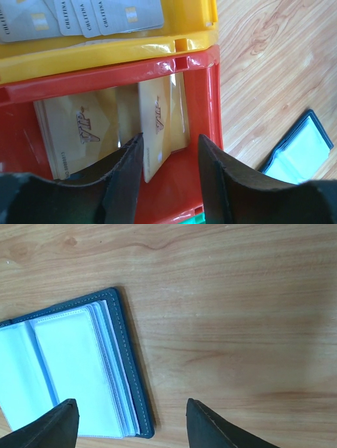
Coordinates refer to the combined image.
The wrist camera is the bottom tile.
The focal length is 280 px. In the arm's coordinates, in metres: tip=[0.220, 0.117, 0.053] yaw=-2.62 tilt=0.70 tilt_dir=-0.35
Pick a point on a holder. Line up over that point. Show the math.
Holder: at (128, 407)
Going straight down, the gripper lands at: (155, 378)
Gap right in the image ≈ -0.015 m
Gap up in the image ≈ -0.020 m
Image right, in the arm's axes = (cos(yaw), sin(yaw)) = (cos(-2.62), sin(-2.62)) = (-0.867, -0.498)
Image up, in the arm's axes = (-sin(yaw), cos(yaw)) = (0.498, -0.867)
Move = gap right * image right + gap up * image up = -0.015 * (-0.867, -0.498) + (-0.020) * (0.498, -0.867) = (0.003, 0.025) m
Goal = tip + move = (0.220, 0.117) + (0.003, 0.025) = (0.223, 0.142) m
Length of the move = sqrt(0.003^2 + 0.025^2) = 0.025 m
Already lined up (within 0.02 m)? 0.025 >= 0.02, so no
